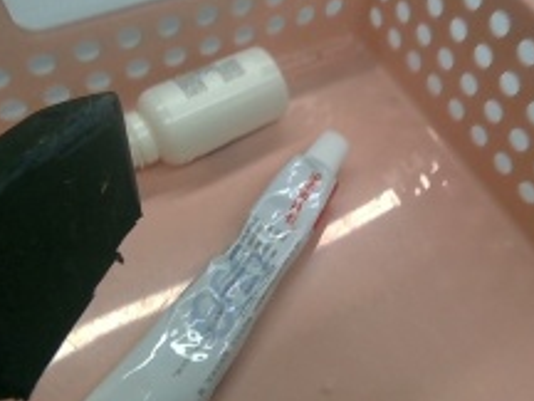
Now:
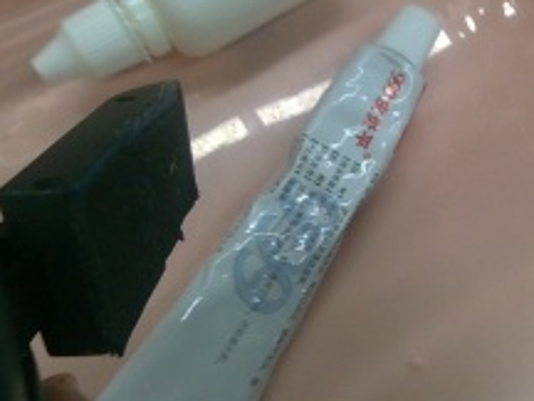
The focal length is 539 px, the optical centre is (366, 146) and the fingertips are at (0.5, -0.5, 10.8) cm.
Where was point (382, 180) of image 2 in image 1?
[305, 248]
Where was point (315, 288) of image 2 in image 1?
[252, 322]
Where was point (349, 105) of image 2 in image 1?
[283, 195]
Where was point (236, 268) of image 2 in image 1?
[193, 307]
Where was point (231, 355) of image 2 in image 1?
[184, 370]
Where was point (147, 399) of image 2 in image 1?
out of view
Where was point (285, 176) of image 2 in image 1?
[233, 243]
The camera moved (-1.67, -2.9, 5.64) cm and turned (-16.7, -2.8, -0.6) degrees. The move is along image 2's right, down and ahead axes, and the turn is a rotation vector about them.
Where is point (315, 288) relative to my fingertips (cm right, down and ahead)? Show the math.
In image 1: (252, 322)
Lens distortion: small
Corrected for the turn = (252, 322) rotated by (16.7, 2.8, 0.6) degrees = (283, 157)
Disparity in y = 157 - 288 = -131 px
Pixels from centre = 157 - 146 = 11 px
Depth = (focal length * move down - pixels from centre * move ahead) / disparity = (539 * (-2.9) - 11 * 5.64) / (-131) = (-1563.1 - 62.04) / (-131) = -1625.14 / (-131) = 12.4 cm
Right of the camera = (x - centre x) * depth / focal length = (315 - 366) * 12.4 / 539 = -1.2 cm
Down from the camera = (y - centre y) * depth / focal length = (288 - 146) * 12.4 / 539 = 3.3 cm
From the fingertips = (right, down, depth) - fingertips = (-1.2, 3.3, 12.4) - (0.5, -0.5, 10.8) = (-1.7, 3.8, 1.6) cm
Between the fingers? no
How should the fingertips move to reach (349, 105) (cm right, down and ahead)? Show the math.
In image 1: (283, 195)
Lens distortion: small
Corrected for the turn = (283, 195) rotated by (16.7, 2.8, 0.6) degrees = (309, 36)
Disparity in y = 36 - 105 = -69 px
Pixels from centre = 36 - 146 = -110 px
Depth = (focal length * move down - pixels from centre * move ahead) / disparity = (539 * (-2.9) - (-110) * 5.64) / (-69) = (-1563.1 - (-620.4)) / (-69) = -942.7 / (-69) = 13.7 cm
Right of the camera = (x - centre x) * depth / focal length = (349 - 366) * 13.7 / 539 = -0.4 cm
Down from the camera = (y - centre y) * depth / focal length = (105 - 146) * 13.7 / 539 = -1.0 cm
From the fingertips = (right, down, depth) - fingertips = (-0.4, -1.0, 13.7) - (0.5, -0.5, 10.8) = (-0.9, -0.5, 2.9) cm
Between the fingers? no
